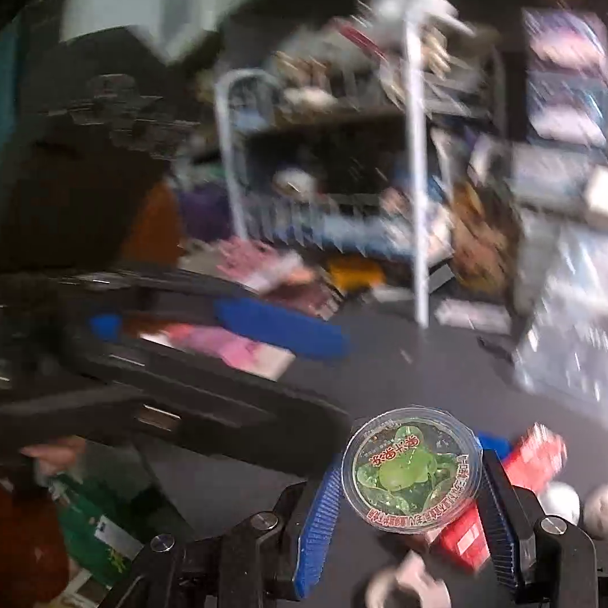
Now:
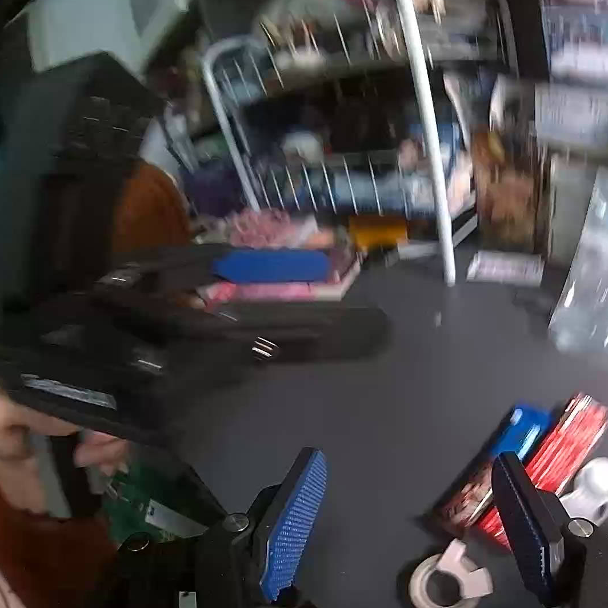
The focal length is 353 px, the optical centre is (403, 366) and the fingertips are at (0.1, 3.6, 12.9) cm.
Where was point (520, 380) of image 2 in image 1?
[482, 414]
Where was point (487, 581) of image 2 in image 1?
[446, 598]
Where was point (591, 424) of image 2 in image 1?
[548, 452]
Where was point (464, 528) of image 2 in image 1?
[426, 543]
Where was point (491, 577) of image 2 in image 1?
[449, 595]
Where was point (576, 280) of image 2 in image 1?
[542, 326]
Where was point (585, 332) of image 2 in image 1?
[548, 373]
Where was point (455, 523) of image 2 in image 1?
[417, 538]
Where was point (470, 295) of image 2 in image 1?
[441, 338]
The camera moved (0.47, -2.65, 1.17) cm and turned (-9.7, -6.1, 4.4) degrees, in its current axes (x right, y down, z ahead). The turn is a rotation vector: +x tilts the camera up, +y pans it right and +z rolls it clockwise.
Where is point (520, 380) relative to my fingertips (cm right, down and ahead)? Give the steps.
In image 1: (482, 414)
Lens distortion: small
Corrected for the turn = (482, 414) rotated by (9.7, 6.1, -4.4) degrees = (523, 347)
Parallax in y = 347 - 380 = -33 px
Pixels from centre = 347 - 366 = -19 px
Depth = (focal length · move down - pixels from centre · move ahead) / parallax = (353 · (-2.65) - (-19) · 1.17) / (-33) = (-935.45 - (-22.23)) / (-33) = -913.22 / (-33) = 27.7 cm
Right of the camera ≈ 9.5 cm
Down from the camera ≈ 1.2 cm
From the fingertips = (right, down, depth) - fingertips = (9.5, 1.2, 27.7) - (0.1, 3.6, 12.9) = (9.4, -2.4, 14.8) cm
Is that point where the fingertips would close? no
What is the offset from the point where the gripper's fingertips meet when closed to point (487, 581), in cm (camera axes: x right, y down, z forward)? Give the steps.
In image 1: (446, 598)
Lens distortion: large, but it mostly cancels out here
Corrected for the turn = (446, 598) rotated by (9.7, 6.1, -4.4) degrees = (494, 519)
Parallax in y = 519 - 581 = -62 px
Pixels from centre = 519 - 366 = 153 px
Depth = (focal length · move down - pixels from centre · move ahead) / parallax = (353 · (-2.65) - 153 · 1.17) / (-62) = (-935.45 - 179.01) / (-62) = -1114.46 / (-62) = 18.0 cm
Right of the camera ≈ 5.0 cm
Down from the camera ≈ 13.0 cm
From the fingertips = (right, down, depth) - fingertips = (5.0, 13.0, 18.0) - (0.1, 3.6, 12.9) = (4.9, 9.4, 5.1) cm
Is that point where the fingertips would close? no
